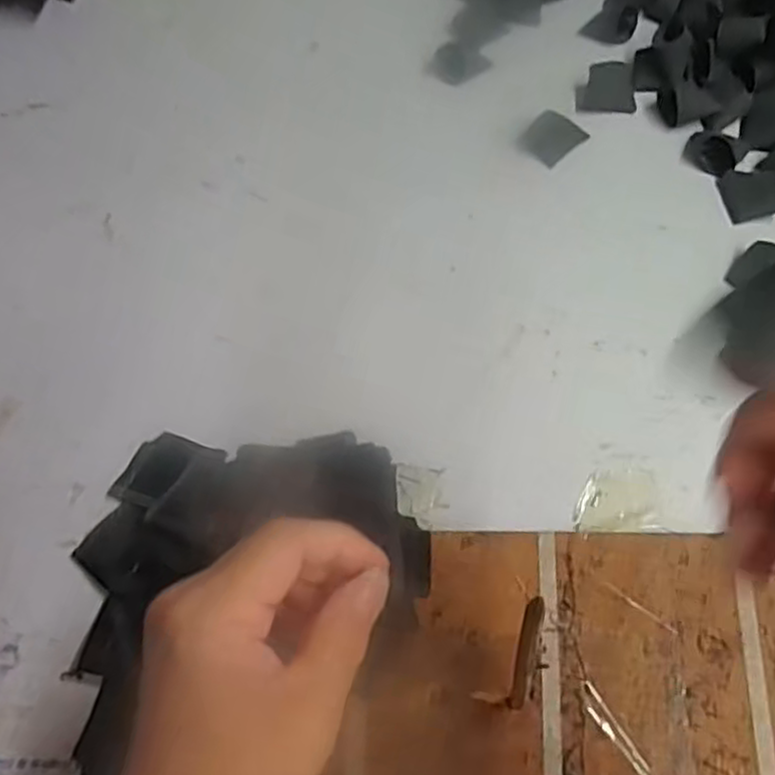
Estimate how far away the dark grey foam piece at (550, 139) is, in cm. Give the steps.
Opposite edges: (533, 120), (570, 152)
Real span ≈ 3.8 cm
Span in pixels = sqrt((570 - 533)^2 + (152 - 120)^2) = 49 px
Focal length ≈ 720 px
Distance = focal length * real span / span in pixels = 720 * 3.8 / 49 = 55.8 cm
